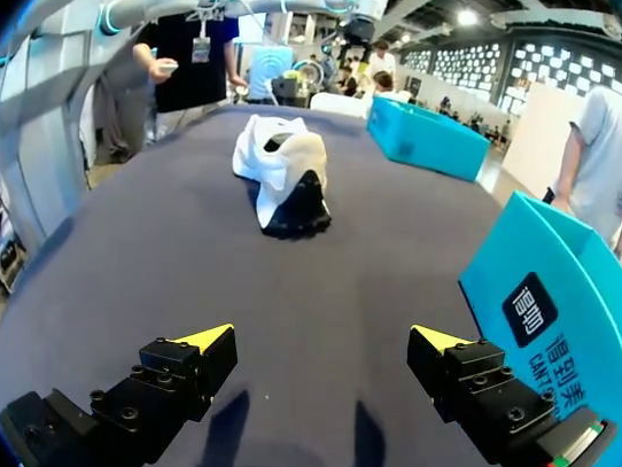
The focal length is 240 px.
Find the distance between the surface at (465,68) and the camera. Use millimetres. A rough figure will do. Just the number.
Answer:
4416
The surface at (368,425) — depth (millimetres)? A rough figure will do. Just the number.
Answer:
136
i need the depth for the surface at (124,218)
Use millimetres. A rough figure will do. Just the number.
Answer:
284
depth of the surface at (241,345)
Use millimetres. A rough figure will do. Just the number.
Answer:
181
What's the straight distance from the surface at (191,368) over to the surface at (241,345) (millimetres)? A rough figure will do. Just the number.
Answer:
122
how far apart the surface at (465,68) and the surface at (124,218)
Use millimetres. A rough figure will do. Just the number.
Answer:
7559
